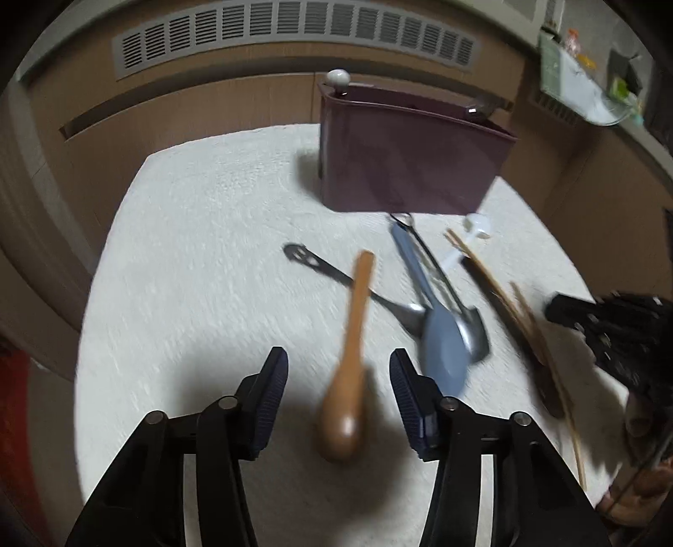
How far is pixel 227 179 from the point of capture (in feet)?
0.828

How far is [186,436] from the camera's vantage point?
6.2 cm

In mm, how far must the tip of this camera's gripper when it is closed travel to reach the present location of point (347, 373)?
22

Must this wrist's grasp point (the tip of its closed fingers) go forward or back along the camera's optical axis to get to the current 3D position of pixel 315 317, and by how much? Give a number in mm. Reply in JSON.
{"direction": "forward", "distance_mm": 39}

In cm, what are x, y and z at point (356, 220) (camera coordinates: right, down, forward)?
(1.7, -5.7, 22.9)

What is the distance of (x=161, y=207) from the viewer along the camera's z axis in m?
0.220

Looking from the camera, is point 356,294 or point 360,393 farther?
point 356,294

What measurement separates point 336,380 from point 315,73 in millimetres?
404

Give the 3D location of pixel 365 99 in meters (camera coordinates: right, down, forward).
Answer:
(0.027, -0.181, 0.205)

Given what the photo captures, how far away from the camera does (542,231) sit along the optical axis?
271 millimetres

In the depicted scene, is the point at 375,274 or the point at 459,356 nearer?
the point at 459,356

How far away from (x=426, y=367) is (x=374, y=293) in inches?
2.54

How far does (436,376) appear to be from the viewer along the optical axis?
0.143 meters

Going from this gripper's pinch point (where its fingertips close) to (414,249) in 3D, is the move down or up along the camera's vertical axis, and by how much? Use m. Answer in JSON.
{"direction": "up", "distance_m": 0.065}

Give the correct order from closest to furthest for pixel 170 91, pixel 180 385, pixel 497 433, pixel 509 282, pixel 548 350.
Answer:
pixel 497 433
pixel 180 385
pixel 548 350
pixel 509 282
pixel 170 91

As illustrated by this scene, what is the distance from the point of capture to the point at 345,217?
0.757 feet

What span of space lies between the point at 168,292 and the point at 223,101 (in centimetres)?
30.7

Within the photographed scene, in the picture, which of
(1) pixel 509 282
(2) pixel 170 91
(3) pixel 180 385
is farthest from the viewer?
(2) pixel 170 91

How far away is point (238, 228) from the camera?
0.687ft

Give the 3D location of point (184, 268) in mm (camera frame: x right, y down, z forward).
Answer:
(-122, -12, 180)

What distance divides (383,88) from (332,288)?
205 mm

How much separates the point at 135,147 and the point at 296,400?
445 millimetres

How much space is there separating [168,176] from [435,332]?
1.101 feet

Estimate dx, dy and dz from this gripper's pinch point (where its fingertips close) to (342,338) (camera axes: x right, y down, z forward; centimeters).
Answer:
(0.4, 0.0, 3.3)

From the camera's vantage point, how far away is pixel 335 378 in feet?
0.464

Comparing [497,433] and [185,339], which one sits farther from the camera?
[185,339]

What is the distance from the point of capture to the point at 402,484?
11.1 centimetres
